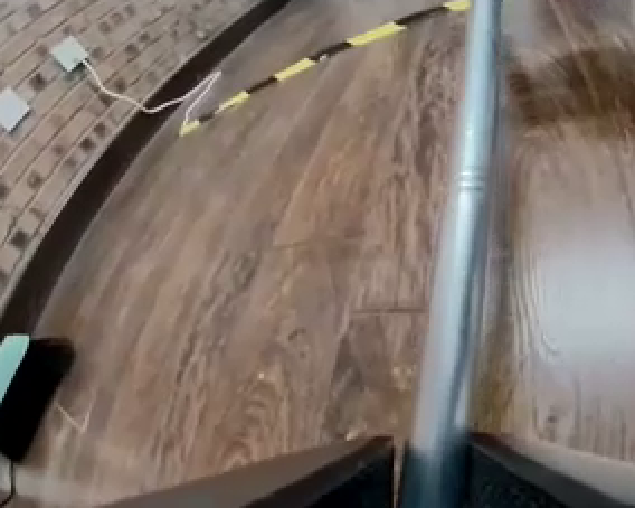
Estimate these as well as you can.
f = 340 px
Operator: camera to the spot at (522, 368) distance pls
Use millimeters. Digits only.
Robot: 131
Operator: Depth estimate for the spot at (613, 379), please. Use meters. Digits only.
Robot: 0.102
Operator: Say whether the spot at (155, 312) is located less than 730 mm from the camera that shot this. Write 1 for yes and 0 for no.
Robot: 1
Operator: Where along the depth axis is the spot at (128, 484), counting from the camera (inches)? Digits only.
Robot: 8.9
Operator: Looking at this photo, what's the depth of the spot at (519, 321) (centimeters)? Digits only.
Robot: 14.3
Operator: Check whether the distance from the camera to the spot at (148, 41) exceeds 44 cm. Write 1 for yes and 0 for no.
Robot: 1
